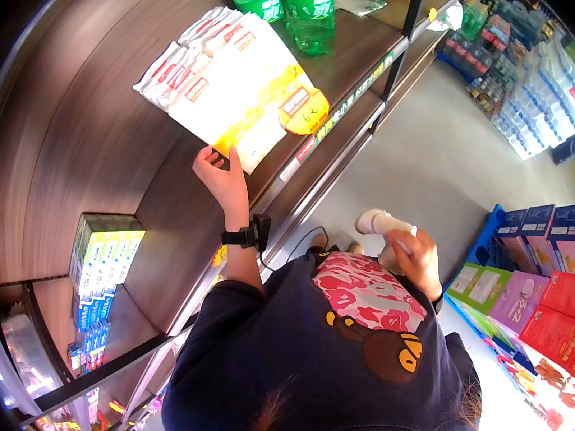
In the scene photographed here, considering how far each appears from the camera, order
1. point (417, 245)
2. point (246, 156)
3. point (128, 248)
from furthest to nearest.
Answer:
point (128, 248) > point (246, 156) > point (417, 245)

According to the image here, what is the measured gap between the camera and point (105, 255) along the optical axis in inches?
16.63

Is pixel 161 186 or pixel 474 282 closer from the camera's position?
pixel 161 186

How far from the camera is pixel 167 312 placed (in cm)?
51.4

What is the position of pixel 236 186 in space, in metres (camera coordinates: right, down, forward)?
(-0.087, -0.051, 0.370)

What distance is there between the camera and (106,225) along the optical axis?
414 mm

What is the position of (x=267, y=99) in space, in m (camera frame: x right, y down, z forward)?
(-0.043, -0.238, 0.409)

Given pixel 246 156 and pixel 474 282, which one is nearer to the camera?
pixel 246 156

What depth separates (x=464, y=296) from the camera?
847 mm

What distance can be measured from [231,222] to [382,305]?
27.4 cm

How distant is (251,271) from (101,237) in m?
0.386

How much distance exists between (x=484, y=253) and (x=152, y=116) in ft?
5.846

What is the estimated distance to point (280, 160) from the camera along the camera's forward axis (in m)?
0.477

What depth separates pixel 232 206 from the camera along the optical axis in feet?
1.230

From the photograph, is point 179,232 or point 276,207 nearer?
point 179,232

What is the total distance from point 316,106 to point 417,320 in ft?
1.502

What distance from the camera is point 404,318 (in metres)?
0.213

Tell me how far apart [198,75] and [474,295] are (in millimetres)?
1355

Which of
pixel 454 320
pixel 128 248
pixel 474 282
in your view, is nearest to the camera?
pixel 128 248

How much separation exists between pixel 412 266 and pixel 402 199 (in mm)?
1023

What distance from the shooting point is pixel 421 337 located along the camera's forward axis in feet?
0.603

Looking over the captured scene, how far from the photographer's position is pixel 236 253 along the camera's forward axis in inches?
14.79

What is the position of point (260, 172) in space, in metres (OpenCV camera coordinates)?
(-0.059, -0.096, 0.484)
